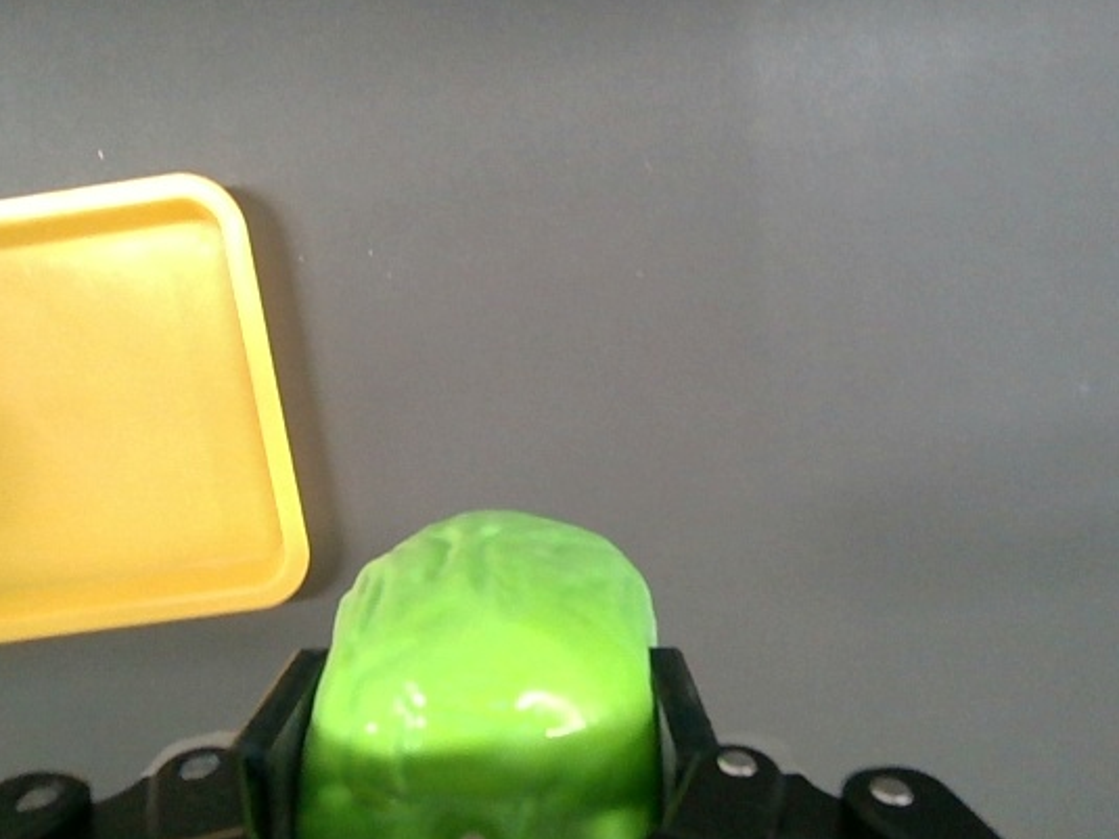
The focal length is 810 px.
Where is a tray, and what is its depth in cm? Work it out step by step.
Position in the image: (57, 411)
Opposite edges: (26, 197), (84, 631)
Apparent span = sqrt((84 - 26)^2 + (631 - 197)^2) = 438 px
Real span: about 26.7 cm
Distance = focal length * real span / apparent span = 810 * 26.7 / 438 = 49.4 cm
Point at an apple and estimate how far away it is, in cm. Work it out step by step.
Position in the image: (488, 712)
Opposite edges: (312, 711), (653, 711)
Apparent span = 653 - 312 = 341 px
Real span: about 5.7 cm
Distance = focal length * real span / apparent span = 810 * 5.7 / 341 = 13.5 cm
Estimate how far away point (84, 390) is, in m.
0.51
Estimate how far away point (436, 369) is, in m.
0.51
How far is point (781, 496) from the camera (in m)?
0.52
